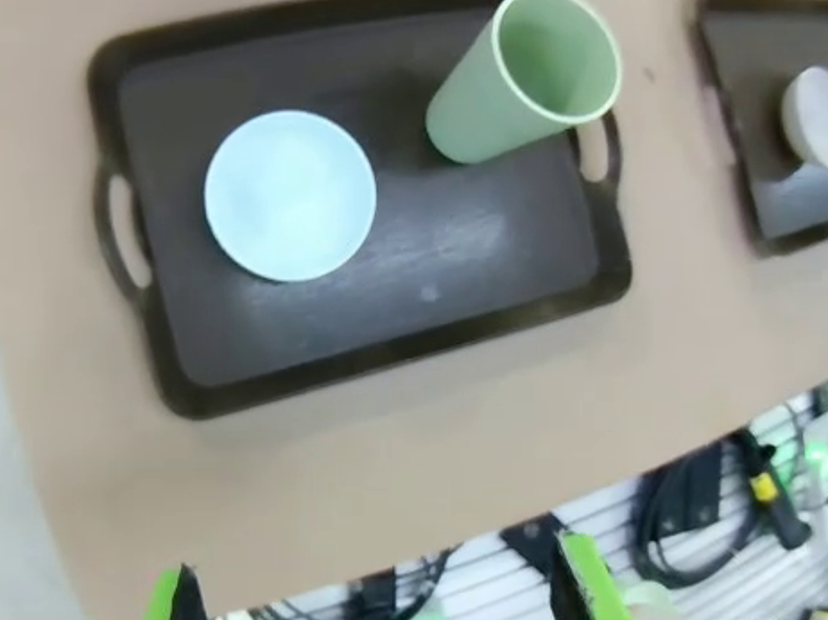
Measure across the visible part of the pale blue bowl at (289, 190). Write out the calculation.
Actual size ≈ 12.4 cm
Edge pixels: (205, 197), (375, 197)
Size in the image = 375 - 205 = 170 px
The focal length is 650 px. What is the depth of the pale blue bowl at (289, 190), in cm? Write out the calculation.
Distance = focal length * actual size / size in the image = 650 * 12.4 / 170 = 47.4 cm
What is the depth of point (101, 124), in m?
0.44
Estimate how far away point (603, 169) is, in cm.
54.3
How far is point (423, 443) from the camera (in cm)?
53.4
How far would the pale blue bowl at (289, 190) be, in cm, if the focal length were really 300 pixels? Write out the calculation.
Distance = focal length * actual size / size in the image = 300 * 12.4 / 170 = 21.9 cm
